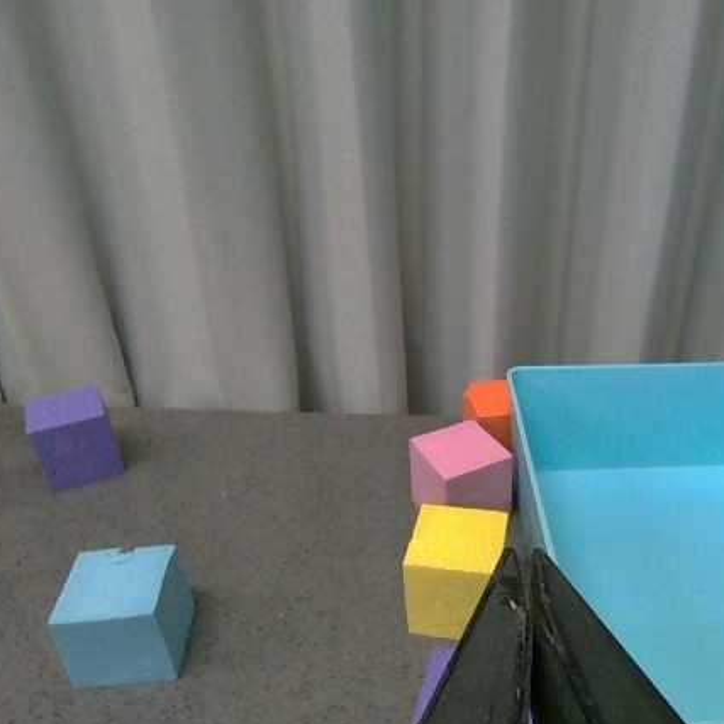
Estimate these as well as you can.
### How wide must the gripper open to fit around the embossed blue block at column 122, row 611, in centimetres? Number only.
8.6

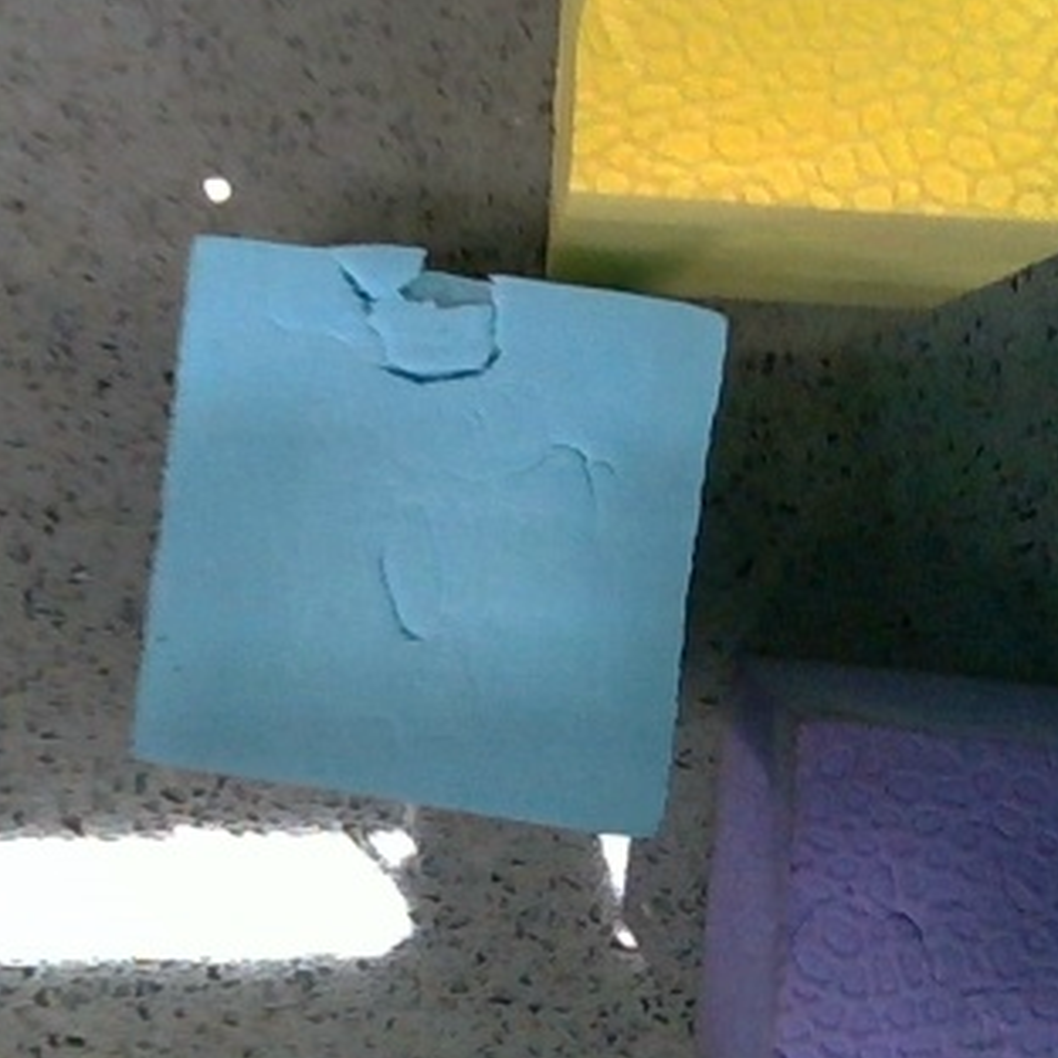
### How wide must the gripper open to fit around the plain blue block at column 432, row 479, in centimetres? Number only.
5.5

